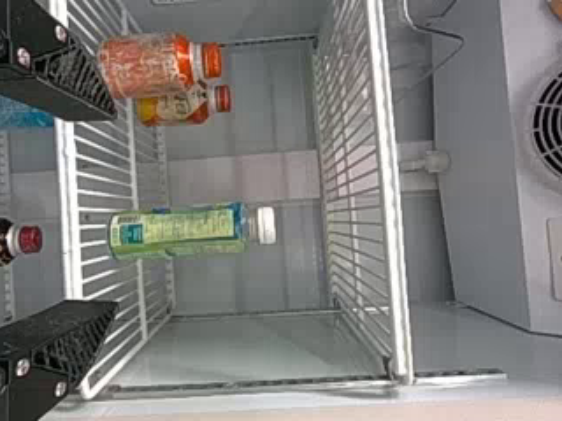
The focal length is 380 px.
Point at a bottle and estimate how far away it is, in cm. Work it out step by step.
Location: (153, 65)
Edge pixels: (159, 34), (159, 95)
Span in the image = 95 - 34 = 61 px
Real span ≈ 6.4 cm
Depth = focal length · real span / span in the image = 380 · 6.4 / 61 = 39.9 cm
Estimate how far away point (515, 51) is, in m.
0.460
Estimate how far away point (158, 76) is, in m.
0.411
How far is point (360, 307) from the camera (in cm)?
47.1
